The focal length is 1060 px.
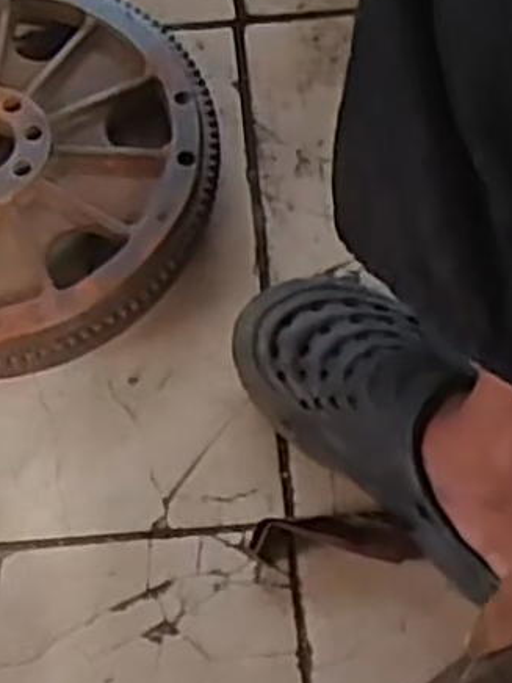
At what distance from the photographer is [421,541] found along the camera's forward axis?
0.629 meters

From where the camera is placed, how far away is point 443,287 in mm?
523

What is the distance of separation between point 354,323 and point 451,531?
5.55 inches

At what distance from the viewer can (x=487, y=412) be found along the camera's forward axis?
1.781ft

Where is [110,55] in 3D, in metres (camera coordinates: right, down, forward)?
(-0.103, -0.201, 0.750)

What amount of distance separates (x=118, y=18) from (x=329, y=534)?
0.396 meters

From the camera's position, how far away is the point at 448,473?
57.0cm

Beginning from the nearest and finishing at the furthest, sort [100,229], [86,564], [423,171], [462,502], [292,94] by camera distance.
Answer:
[423,171], [462,502], [86,564], [100,229], [292,94]

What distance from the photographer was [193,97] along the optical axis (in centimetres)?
73.1

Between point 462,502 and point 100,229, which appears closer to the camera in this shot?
point 462,502

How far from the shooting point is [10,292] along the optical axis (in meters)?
0.670

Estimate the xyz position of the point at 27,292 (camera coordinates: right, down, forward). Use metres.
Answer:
(-0.146, -0.031, 0.672)

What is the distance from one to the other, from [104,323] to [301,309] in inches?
4.90

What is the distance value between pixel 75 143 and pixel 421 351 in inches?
10.88

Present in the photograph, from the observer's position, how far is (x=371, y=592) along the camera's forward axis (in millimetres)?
637

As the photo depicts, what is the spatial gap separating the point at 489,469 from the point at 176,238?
0.847ft

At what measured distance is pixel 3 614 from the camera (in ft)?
2.044

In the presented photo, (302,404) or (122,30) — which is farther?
(122,30)

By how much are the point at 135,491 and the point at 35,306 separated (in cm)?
13.1

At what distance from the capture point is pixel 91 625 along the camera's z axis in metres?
0.621

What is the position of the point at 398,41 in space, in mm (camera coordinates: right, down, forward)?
(63, -134, 481)

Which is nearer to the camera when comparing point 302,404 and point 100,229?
point 302,404

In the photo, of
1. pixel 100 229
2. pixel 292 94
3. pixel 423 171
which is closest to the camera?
pixel 423 171
